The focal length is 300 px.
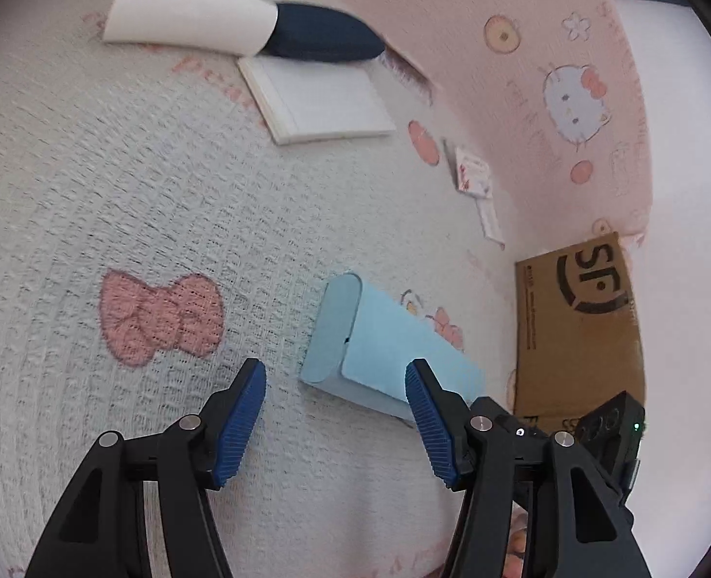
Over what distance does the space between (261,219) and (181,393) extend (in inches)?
3.61

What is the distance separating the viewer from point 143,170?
10.2 cm

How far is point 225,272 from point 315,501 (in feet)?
0.425

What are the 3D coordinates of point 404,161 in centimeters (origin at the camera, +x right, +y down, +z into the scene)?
(4.6, -11.7, 25.7)

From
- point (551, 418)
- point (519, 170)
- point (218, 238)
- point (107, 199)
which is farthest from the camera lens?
point (519, 170)

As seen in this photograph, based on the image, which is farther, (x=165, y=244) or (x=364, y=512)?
(x=364, y=512)

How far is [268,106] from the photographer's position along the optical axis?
0.150 metres

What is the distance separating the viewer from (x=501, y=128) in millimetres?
417

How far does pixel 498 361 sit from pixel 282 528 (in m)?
0.306

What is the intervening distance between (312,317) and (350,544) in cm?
15.0

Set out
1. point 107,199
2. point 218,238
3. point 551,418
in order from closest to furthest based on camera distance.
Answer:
1. point 107,199
2. point 218,238
3. point 551,418

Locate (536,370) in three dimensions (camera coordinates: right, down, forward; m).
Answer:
(0.251, 0.111, 0.349)

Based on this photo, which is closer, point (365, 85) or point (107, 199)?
point (107, 199)

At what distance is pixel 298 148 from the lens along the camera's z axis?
17.0 centimetres

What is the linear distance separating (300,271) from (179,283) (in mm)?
64

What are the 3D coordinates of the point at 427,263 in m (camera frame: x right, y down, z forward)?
(0.061, -0.021, 0.248)

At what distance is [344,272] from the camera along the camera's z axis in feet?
0.585

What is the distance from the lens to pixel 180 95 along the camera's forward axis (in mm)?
116

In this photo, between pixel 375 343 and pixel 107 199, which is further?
pixel 375 343

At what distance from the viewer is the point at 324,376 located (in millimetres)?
131

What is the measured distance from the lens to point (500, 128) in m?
0.416

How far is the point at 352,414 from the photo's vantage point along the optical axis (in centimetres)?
16.3

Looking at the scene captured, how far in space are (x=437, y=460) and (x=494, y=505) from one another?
0.031 meters
